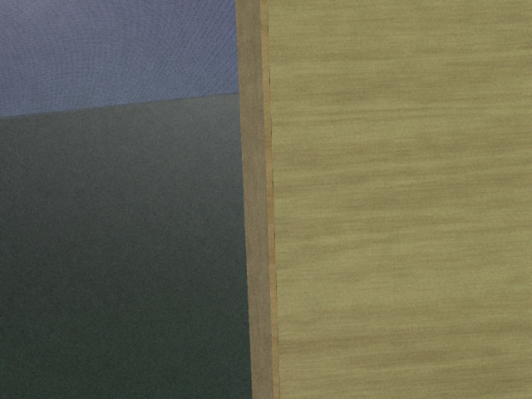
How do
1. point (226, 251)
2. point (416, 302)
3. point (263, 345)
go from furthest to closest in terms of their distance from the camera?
point (226, 251)
point (263, 345)
point (416, 302)

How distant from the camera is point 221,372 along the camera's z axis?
126.9 centimetres

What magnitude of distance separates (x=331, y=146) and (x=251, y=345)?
1.014 feet

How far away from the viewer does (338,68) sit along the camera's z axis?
1.523 feet

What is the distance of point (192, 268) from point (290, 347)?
0.699 metres

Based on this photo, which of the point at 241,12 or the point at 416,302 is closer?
the point at 416,302

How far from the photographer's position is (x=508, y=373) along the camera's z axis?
53.6 cm

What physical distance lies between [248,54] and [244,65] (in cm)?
4.5

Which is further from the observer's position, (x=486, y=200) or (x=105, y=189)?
(x=105, y=189)

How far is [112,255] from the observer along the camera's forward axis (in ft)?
3.748

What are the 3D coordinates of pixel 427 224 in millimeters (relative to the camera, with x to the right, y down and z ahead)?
(101, 16, 498)

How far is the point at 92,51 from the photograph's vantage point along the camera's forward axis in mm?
3882

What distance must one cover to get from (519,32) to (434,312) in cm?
18.2

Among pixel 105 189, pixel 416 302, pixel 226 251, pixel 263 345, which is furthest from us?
pixel 226 251

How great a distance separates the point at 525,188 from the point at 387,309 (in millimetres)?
115

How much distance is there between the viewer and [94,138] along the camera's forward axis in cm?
108.8

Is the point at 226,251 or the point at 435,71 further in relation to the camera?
the point at 226,251

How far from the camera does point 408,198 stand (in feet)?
1.614

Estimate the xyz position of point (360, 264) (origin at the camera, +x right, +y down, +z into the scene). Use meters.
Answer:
(0.059, 0.041, 0.501)

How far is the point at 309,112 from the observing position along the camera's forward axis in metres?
0.470

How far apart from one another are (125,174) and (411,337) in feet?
2.227

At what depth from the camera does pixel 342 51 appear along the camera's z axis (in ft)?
1.515

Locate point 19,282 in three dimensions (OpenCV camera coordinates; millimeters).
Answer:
(-339, 114, 1095)
